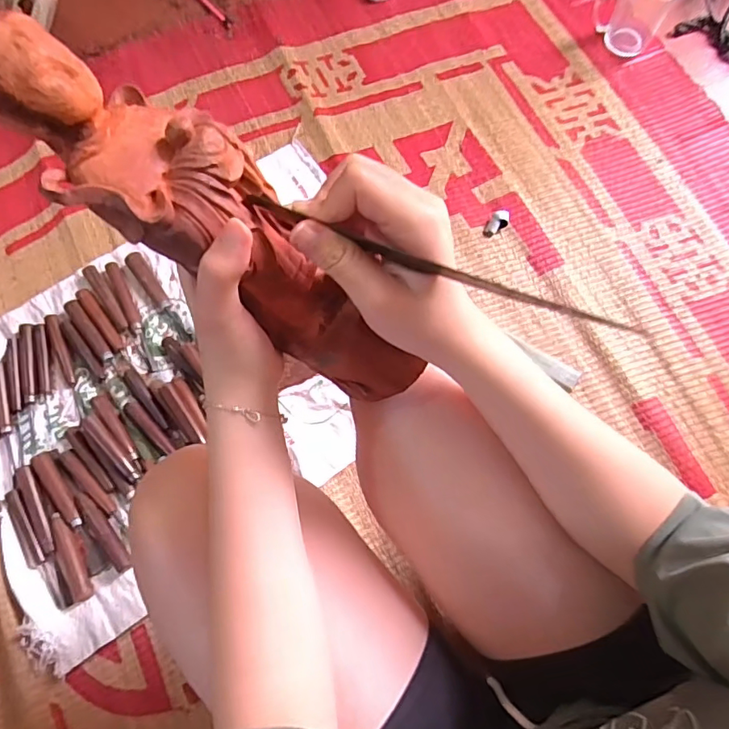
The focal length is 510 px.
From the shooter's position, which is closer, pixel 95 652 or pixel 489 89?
pixel 95 652

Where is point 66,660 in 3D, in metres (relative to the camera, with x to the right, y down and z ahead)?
(-0.363, 0.361, 0.626)

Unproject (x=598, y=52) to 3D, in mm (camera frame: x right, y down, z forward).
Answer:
(385, -513, 845)

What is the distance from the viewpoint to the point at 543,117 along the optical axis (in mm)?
826

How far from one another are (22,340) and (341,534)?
1.992 ft

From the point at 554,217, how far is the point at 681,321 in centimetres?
23.6

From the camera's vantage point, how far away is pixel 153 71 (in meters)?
0.891

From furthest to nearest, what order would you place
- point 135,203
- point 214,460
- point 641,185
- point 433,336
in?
point 641,185
point 214,460
point 433,336
point 135,203

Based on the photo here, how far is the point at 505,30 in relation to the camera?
0.870 metres

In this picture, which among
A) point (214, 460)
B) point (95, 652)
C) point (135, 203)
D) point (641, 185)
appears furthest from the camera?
point (641, 185)

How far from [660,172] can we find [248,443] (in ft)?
2.612

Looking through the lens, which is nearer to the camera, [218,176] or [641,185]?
[218,176]

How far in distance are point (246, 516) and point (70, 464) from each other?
50.8cm

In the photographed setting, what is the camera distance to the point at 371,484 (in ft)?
1.289

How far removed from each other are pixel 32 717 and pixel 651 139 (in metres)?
1.161

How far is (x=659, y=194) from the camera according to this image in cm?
78.7

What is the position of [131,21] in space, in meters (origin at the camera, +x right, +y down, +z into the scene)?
(-0.414, -0.610, 0.914)

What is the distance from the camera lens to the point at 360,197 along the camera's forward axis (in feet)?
0.757

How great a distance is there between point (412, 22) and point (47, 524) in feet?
3.172

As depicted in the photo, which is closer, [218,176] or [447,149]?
[218,176]

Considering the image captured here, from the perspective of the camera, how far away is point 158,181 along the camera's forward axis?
0.237 meters

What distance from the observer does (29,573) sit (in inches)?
25.95

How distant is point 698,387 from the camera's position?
70.5 cm
